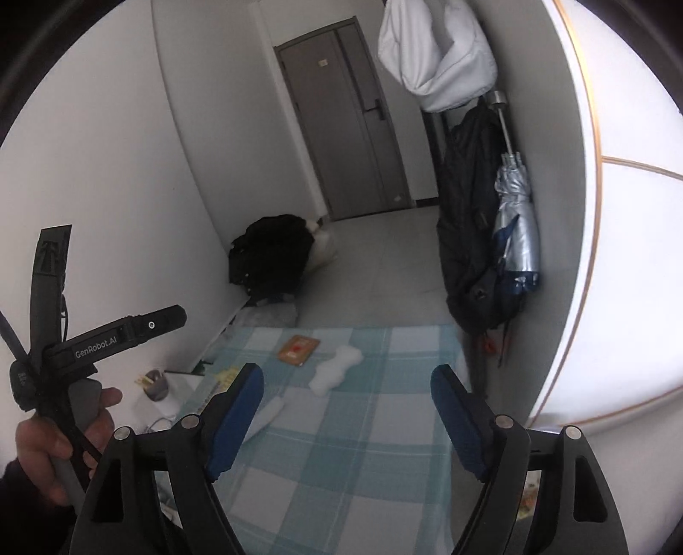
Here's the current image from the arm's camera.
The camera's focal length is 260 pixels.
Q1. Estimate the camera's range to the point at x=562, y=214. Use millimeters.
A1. approximately 238 mm

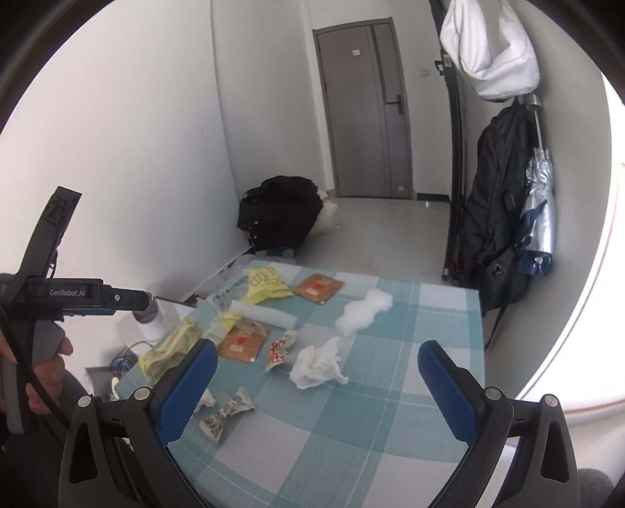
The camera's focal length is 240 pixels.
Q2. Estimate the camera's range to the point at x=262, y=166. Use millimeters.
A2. approximately 1480 mm

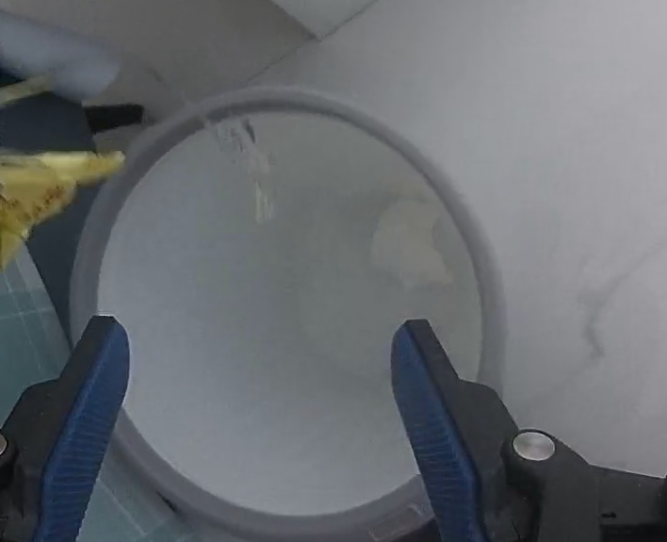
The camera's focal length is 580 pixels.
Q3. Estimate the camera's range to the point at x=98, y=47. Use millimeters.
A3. approximately 369 mm

